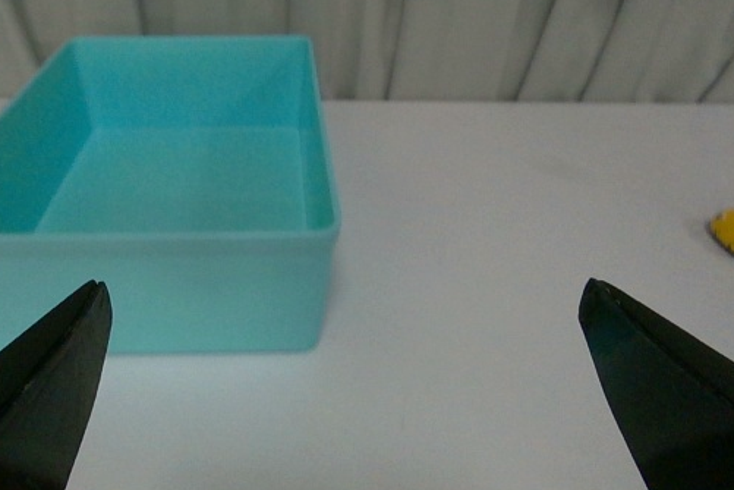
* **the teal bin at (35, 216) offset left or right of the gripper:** 214 mm left.
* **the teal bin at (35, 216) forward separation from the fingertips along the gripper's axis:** 319 mm.
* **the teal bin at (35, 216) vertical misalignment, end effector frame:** 211 mm down.
